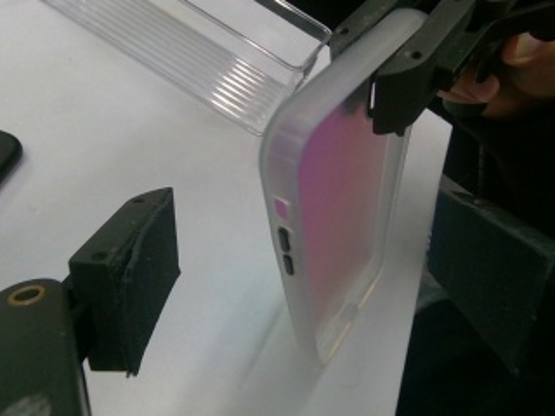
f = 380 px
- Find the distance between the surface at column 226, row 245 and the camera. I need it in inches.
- Roughly 10.1 inches.
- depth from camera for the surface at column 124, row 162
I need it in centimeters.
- Roughly 26.1 centimeters.
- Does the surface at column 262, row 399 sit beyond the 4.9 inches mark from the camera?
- Yes.
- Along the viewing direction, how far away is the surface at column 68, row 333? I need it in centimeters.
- Roughly 5.8 centimeters.
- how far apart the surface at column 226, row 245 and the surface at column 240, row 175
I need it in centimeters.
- Roughly 6.6 centimeters.
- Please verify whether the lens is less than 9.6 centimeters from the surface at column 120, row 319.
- Yes.
